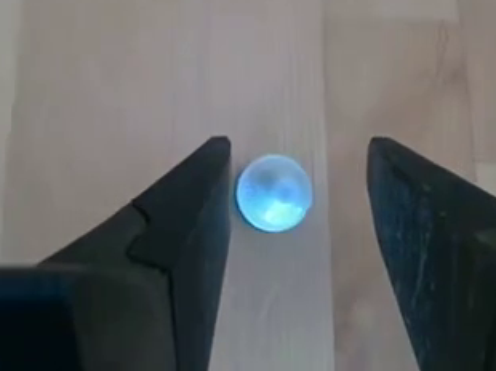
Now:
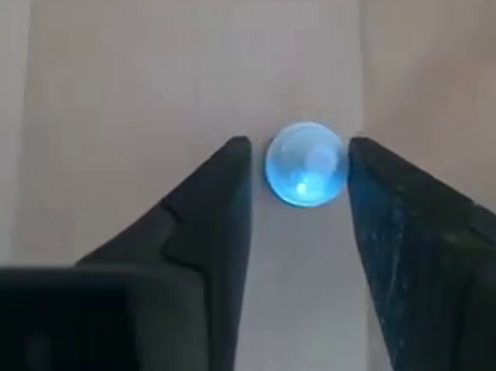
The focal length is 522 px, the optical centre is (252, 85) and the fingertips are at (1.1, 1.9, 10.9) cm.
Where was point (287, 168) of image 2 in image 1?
[255, 196]
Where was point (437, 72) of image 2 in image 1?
[393, 105]
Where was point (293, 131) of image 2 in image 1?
[261, 164]
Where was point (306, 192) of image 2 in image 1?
[273, 219]
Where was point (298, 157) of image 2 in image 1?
[266, 186]
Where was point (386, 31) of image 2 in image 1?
[345, 67]
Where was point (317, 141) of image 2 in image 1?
[283, 172]
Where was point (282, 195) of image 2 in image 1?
[252, 221]
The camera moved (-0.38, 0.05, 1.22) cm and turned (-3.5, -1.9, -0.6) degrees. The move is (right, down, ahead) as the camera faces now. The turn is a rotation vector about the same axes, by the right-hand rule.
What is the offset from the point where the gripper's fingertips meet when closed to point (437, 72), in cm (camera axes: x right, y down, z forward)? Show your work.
In image 1: (393, 105)
Lens distortion: small
With the camera's turn undone = (393, 105) rotated by (3.5, 1.9, 0.6) degrees = (412, 75)
Shift in x = 412 - 437 = -25 px
Pixels from centre = 412 - 252 = 160 px
Depth = (focal length * move right - pixels from centre * move ahead) / shift = (522 * (-0.38) - 160 * 1.22) / (-25) = (-198.36 - 195.2) / (-25) = -393.56 / (-25) = 15.7 cm
Right of the camera = (x - centre x) * depth / focal length = (437 - 252) * 15.7 / 522 = 5.6 cm
Down from the camera = (y - centre y) * depth / focal length = (72 - 85) * 15.7 / 522 = -0.4 cm
Offset = (right, down, depth) - fingertips = (5.6, -0.4, 15.7) - (1.1, 1.9, 10.9) = (4.5, -2.3, 4.8) cm
Would the fingertips close on that exact spot? no
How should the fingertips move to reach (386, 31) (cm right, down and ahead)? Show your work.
In image 1: (345, 67)
Lens distortion: small
With the camera's turn undone = (345, 67) rotated by (3.5, 1.9, 0.6) degrees = (364, 36)
Shift in x = 364 - 386 = -22 px
Pixels from centre = 364 - 252 = 112 px
Depth = (focal length * move right - pixels from centre * move ahead) / shift = (522 * (-0.38) - 112 * 1.22) / (-22) = (-198.36 - 136.64) / (-22) = -335 / (-22) = 15.2 cm
Right of the camera = (x - centre x) * depth / focal length = (386 - 252) * 15.2 / 522 = 3.9 cm
Down from the camera = (y - centre y) * depth / focal length = (31 - 85) * 15.2 / 522 = -1.6 cm
Offset = (right, down, depth) - fingertips = (3.9, -1.6, 15.2) - (1.1, 1.9, 10.9) = (2.8, -3.5, 4.3) cm
Would the fingertips close on that exact spot? no
